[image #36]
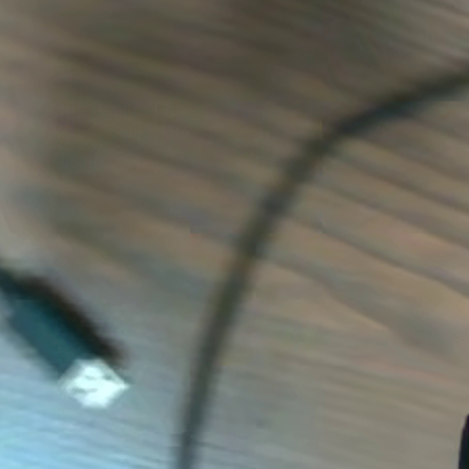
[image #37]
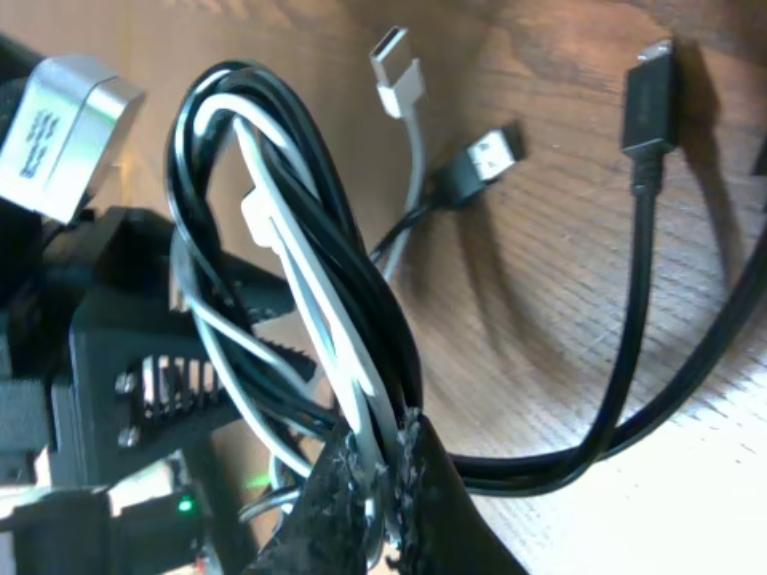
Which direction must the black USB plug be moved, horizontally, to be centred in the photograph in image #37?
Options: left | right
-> left
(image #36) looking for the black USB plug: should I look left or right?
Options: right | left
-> left
